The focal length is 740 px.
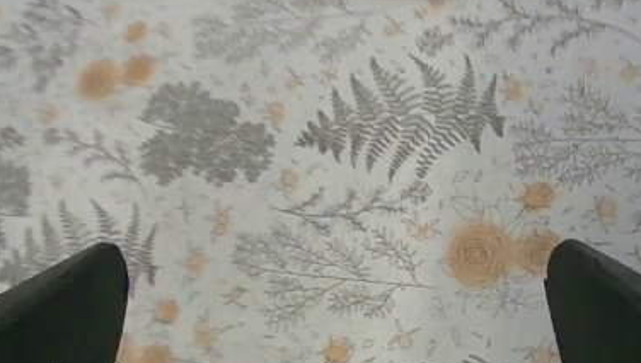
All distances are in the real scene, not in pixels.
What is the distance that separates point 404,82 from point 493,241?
13.8 centimetres

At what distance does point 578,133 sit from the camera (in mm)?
499

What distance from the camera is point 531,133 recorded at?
51.1 cm

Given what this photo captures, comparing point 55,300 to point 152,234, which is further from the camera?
point 152,234

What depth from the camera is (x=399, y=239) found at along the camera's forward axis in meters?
0.521

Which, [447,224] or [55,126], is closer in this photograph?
[447,224]

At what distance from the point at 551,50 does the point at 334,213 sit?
0.196 m

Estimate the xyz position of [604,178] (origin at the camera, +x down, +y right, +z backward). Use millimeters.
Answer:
(-2, 190, -486)

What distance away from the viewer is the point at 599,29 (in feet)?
1.690

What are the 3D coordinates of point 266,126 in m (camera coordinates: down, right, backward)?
(-0.043, -0.042, -0.581)

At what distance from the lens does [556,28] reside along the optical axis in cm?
52.6

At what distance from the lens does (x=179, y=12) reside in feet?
2.106

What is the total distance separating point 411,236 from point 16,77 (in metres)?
0.405

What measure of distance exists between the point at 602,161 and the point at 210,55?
1.059 feet

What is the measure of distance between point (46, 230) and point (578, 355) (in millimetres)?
564

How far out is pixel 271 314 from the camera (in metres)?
0.536

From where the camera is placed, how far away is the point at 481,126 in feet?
1.718

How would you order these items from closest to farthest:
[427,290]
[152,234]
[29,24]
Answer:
[427,290] < [152,234] < [29,24]

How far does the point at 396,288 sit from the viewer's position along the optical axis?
0.512 meters

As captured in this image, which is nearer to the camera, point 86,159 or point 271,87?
point 271,87

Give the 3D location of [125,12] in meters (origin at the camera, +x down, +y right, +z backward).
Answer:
(-0.152, -0.175, -0.662)

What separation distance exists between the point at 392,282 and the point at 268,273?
0.309ft

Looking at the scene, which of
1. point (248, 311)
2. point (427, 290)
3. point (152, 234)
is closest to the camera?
point (427, 290)
